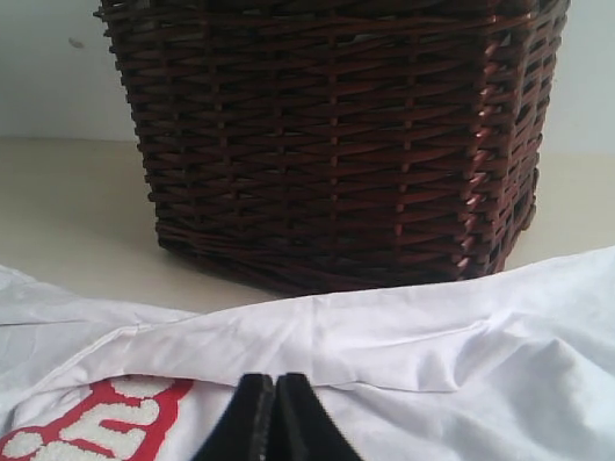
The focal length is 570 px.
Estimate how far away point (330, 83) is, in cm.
33.0
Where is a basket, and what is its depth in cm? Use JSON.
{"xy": [333, 144], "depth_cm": 35.1}
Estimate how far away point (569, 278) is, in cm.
38.6
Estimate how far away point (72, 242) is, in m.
0.541
